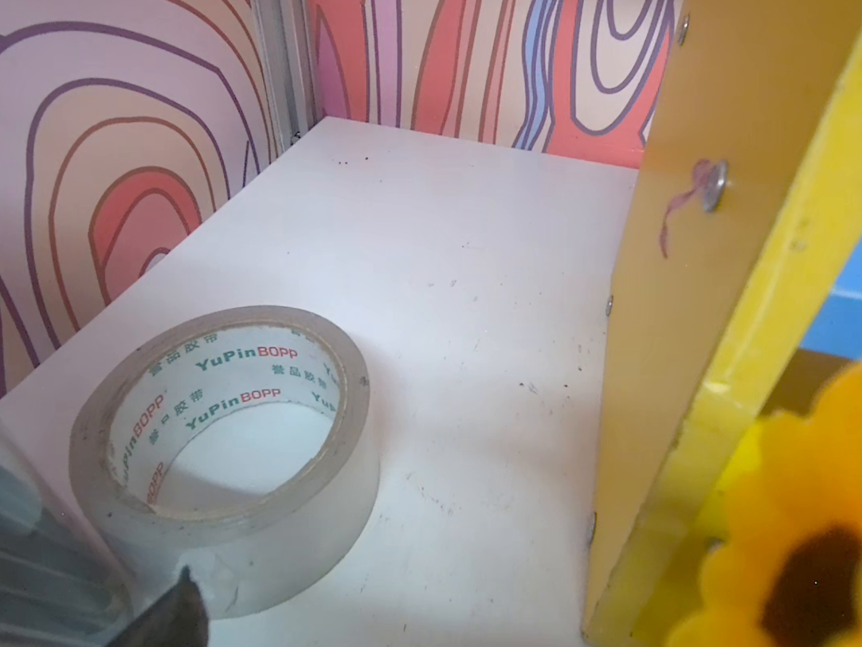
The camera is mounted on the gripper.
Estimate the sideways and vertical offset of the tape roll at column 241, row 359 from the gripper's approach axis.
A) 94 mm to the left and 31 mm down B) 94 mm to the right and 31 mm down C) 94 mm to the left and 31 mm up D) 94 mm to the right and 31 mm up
A) 94 mm to the left and 31 mm down
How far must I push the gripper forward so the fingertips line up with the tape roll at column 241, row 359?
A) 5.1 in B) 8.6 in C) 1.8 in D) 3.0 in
A) 5.1 in
